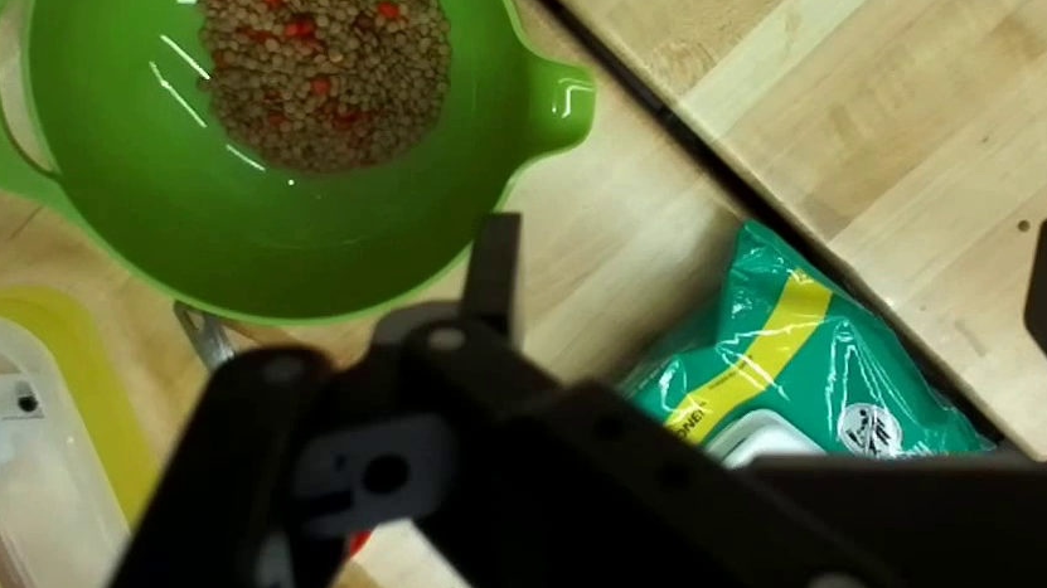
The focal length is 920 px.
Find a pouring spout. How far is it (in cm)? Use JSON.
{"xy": [561, 115], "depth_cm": 35.3}
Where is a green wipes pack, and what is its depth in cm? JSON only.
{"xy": [890, 361], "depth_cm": 43.3}
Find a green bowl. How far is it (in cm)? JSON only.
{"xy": [110, 84], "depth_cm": 36.9}
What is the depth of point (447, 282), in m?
0.418
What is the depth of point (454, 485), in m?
0.116
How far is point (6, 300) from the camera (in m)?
0.415
